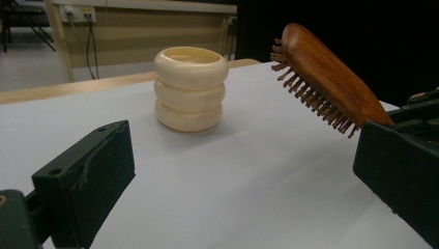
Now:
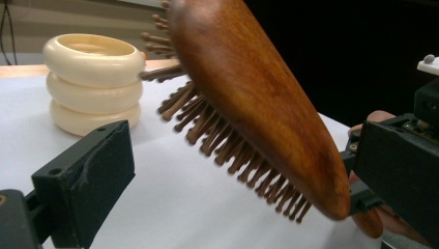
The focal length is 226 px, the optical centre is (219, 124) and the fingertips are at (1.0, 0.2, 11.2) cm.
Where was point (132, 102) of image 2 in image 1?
[218, 101]
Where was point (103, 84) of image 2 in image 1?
[198, 87]
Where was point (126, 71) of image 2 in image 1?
[217, 75]
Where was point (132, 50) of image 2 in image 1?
[216, 57]
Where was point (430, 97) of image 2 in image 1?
out of view
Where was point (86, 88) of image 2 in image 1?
[185, 91]
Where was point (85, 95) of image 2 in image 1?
[184, 97]
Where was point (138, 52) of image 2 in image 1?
[223, 58]
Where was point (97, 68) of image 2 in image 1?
[194, 74]
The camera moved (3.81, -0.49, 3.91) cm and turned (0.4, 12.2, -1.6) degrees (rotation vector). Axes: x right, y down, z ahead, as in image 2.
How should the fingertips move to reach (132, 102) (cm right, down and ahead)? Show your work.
Same point in image 1: (218, 101)
Lens distortion: small
With the camera's turn undone = (218, 101) rotated by (-0.4, -12.2, 1.6) degrees = (170, 101)
Parallax in x = 170 - 132 = 38 px
Pixels from centre = 170 - 219 = -49 px
Depth = (focal length * move right - pixels from centre * move ahead) / parallax = (226 * 3.81 - (-49) * 3.91) / 38 = (861.06 - (-191.59)) / 38 = 1052.65 / 38 = 27.7 cm
Right of the camera ~ -10.8 cm
Down from the camera ~ -2.8 cm
From the fingertips = (right, down, depth) - fingertips = (-10.8, -2.8, 27.7) - (1.0, 0.2, 11.2) = (-11.8, -3.0, 16.5) cm
Between the fingers? no
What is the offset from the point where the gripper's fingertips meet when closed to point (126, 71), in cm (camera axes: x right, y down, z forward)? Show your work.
Same point in image 1: (217, 75)
Lens distortion: small
With the camera's turn undone = (217, 75) rotated by (-0.4, -12.2, 1.6) degrees = (169, 75)
Parallax in x = 169 - 126 = 43 px
Pixels from centre = 169 - 219 = -50 px
Depth = (focal length * move right - pixels from centre * move ahead) / parallax = (226 * 3.81 - (-50) * 3.91) / 43 = (861.06 - (-195.5)) / 43 = 1056.56 / 43 = 24.6 cm
Right of the camera = (x - centre x) * depth / focal length = (126 - 219) * 24.6 / 226 = -10.1 cm
Down from the camera = (y - centre y) * depth / focal length = (71 - 124) * 24.6 / 226 = -5.8 cm
From the fingertips = (right, down, depth) - fingertips = (-10.1, -5.8, 24.6) - (1.0, 0.2, 11.2) = (-11.1, -6.0, 13.4) cm
Between the fingers? no
